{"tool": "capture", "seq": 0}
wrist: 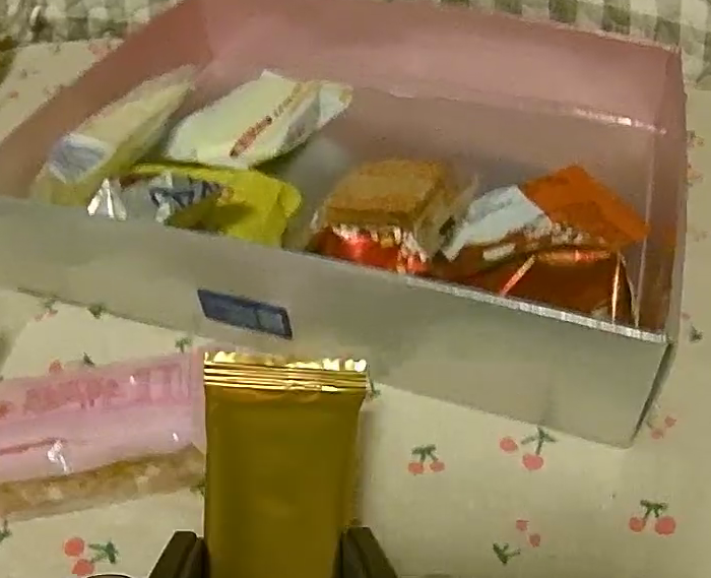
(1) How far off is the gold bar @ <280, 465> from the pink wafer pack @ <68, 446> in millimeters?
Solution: About 101 millimeters
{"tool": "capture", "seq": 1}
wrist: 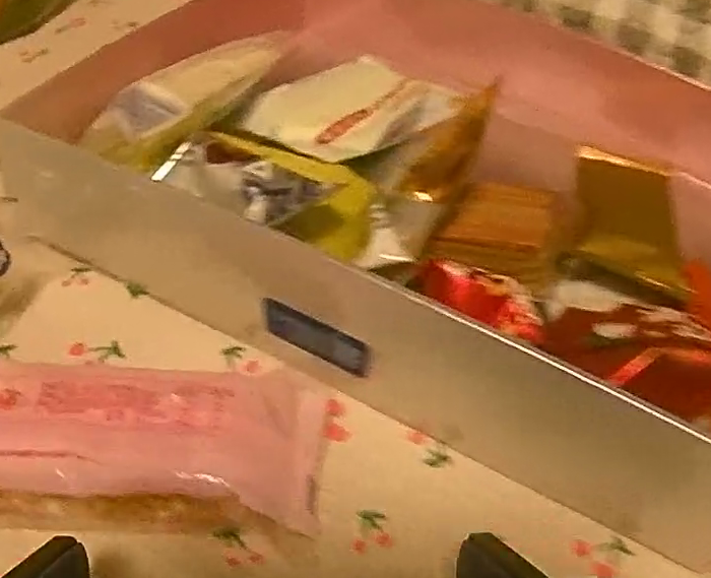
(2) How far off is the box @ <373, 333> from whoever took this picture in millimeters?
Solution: About 190 millimeters
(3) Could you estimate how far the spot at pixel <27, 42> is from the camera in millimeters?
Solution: About 368 millimeters
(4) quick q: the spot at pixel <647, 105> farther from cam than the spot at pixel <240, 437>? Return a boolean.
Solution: True
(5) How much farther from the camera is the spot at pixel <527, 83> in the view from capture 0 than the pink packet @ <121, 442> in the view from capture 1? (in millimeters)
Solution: 198 millimeters
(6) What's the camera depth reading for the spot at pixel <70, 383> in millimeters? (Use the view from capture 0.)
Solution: About 207 millimeters
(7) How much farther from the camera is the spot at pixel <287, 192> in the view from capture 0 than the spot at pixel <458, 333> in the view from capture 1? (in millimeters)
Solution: 125 millimeters
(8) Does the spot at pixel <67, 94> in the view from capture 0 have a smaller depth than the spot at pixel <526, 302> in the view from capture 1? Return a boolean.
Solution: False
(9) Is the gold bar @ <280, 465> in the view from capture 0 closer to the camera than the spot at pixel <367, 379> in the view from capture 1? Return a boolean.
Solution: True
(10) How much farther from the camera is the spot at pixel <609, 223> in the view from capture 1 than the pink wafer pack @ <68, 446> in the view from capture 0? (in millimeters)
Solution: 59 millimeters
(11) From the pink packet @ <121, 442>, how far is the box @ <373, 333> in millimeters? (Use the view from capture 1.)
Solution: About 67 millimeters
